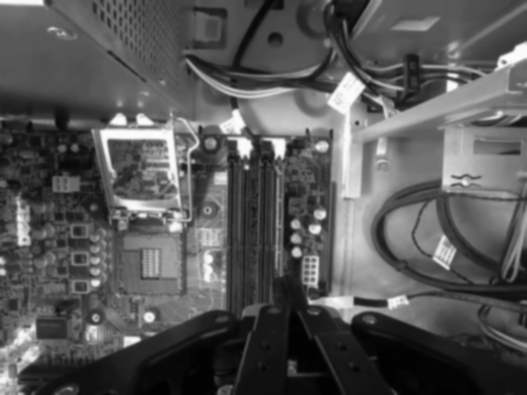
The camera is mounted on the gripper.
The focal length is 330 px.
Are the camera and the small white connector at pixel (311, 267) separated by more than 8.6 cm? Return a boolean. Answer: true
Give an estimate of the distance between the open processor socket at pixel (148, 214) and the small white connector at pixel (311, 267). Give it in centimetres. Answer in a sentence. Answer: As the crow flies, the open processor socket at pixel (148, 214) to the small white connector at pixel (311, 267) is 11.0 cm.
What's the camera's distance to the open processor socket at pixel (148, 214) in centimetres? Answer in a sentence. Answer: Seen from the camera, the open processor socket at pixel (148, 214) lies at a depth of 20.7 cm.
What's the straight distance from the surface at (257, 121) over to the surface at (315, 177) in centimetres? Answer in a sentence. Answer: distance from the surface at (257, 121) to the surface at (315, 177) is roughly 5.4 cm
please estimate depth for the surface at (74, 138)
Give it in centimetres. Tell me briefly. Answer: The depth of the surface at (74, 138) is 20.8 cm.
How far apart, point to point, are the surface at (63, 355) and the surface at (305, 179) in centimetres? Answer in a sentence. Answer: Measured in 3D, the distance from the surface at (63, 355) to the surface at (305, 179) is 20.4 cm.
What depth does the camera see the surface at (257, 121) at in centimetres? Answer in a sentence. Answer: Along the camera's viewing axis, the surface at (257, 121) is 21.9 cm out.
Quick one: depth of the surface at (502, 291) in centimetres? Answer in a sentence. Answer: Looking through the camera, the surface at (502, 291) is about 19.9 cm away.
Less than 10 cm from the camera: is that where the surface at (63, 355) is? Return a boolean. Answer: false
